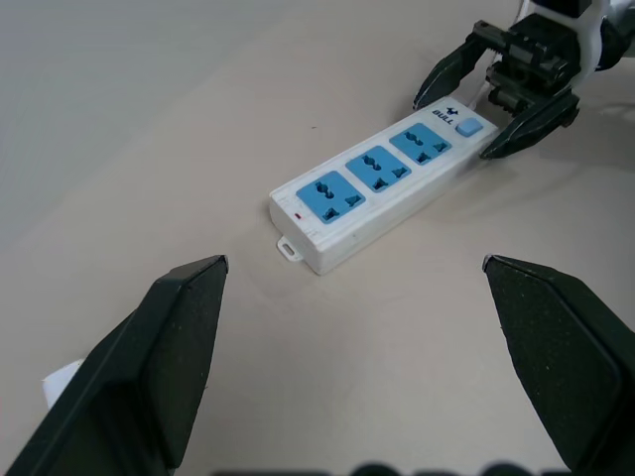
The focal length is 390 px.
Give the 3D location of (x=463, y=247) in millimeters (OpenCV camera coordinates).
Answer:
(97, 5, 260)

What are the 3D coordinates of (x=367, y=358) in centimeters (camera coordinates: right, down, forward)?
(2.8, 6.6, 21.8)

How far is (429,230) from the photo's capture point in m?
0.268

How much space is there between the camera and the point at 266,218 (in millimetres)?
272

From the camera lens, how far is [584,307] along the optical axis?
0.227 ft

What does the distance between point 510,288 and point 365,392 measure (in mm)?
137

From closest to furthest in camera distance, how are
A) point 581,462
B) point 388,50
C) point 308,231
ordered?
point 581,462
point 308,231
point 388,50

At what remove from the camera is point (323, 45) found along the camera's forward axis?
0.390 metres

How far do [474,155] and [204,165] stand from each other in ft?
0.648

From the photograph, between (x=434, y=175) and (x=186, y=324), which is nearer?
(x=186, y=324)

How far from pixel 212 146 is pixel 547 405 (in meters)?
0.287

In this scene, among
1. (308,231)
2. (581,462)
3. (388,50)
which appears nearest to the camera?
(581,462)

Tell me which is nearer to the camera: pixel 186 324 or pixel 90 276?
pixel 186 324

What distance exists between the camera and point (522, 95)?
0.273 metres

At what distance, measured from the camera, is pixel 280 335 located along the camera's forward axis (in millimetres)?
225

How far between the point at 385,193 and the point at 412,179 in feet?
0.072

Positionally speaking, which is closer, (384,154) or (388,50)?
(384,154)

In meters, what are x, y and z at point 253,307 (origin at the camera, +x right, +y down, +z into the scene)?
(-0.038, 0.041, 0.235)

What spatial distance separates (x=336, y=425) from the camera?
7.78 inches

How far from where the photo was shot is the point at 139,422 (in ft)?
0.205

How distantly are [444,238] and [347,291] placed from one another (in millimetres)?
77

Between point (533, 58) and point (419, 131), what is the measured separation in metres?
0.085

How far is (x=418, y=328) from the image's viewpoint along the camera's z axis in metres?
0.228
